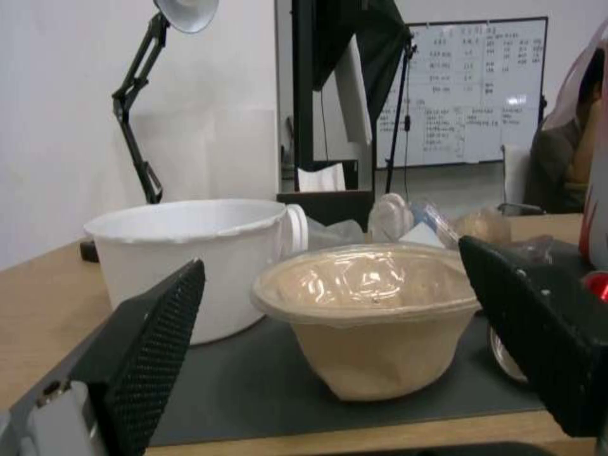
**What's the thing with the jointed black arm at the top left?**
a desk lamp

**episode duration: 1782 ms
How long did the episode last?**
1782 ms

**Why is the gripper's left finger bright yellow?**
It isn't yellow, the left finger is black.

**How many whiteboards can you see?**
just one

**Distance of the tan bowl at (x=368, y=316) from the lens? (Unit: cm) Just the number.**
18.0

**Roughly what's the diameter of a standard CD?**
A standard CD is about 12 cm across.

